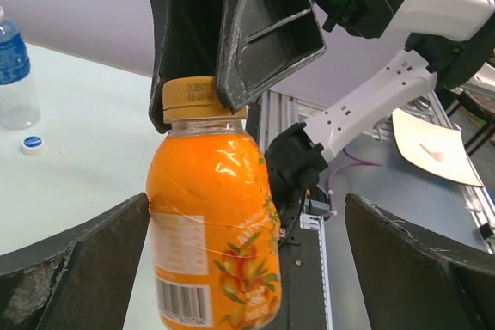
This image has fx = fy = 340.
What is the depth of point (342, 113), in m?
0.49
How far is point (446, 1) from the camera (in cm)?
34.1
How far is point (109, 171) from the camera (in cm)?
54.6
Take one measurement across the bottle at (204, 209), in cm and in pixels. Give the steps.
Physical size ≈ 5.5 cm
Endpoints: (150, 214), (272, 204)
Apparent size = √((272 − 150)² + (214 − 204)²) = 122 px
